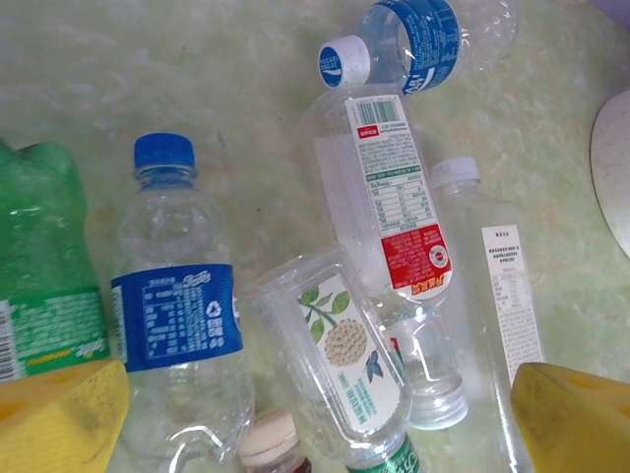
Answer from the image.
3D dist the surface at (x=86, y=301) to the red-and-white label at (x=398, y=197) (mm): 162
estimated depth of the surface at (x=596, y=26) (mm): 446
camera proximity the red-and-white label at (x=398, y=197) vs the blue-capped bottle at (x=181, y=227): blue-capped bottle
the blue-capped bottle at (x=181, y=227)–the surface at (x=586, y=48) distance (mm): 490
